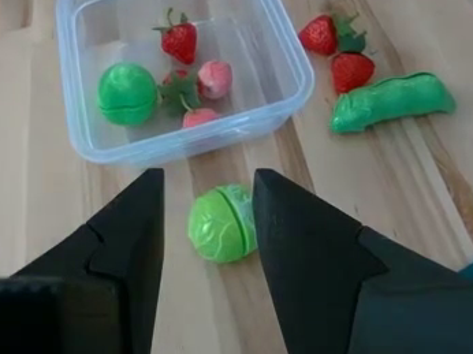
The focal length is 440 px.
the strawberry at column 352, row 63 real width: 3.2 centimeters
